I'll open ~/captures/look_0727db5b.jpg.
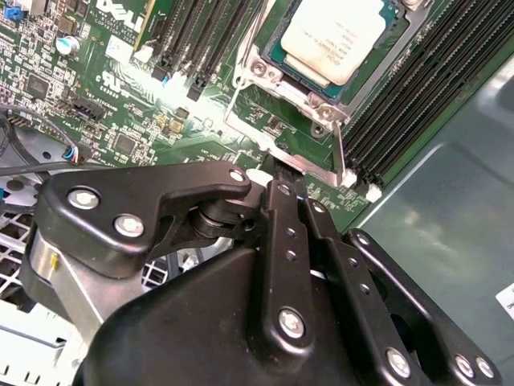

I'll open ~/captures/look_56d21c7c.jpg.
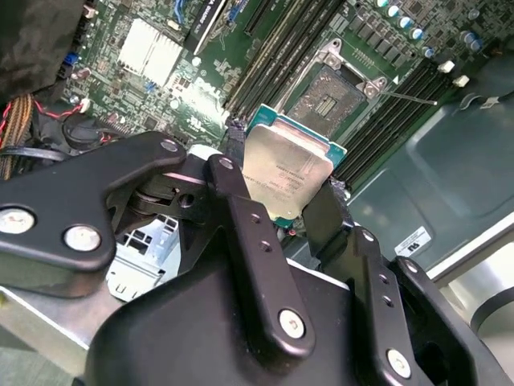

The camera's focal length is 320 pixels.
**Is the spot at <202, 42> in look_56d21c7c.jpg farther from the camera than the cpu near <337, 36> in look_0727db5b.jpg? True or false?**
True.

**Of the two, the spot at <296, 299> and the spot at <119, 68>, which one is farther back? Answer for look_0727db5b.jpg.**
The spot at <119, 68>.

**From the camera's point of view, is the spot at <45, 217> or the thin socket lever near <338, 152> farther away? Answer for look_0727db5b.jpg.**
The thin socket lever near <338, 152>.

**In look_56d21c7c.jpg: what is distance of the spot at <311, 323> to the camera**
~64 millimetres.

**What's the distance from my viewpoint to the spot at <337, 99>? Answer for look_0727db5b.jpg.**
~183 millimetres.

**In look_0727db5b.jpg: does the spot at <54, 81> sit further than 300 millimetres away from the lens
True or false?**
False.

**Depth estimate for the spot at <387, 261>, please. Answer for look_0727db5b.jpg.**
~114 millimetres.

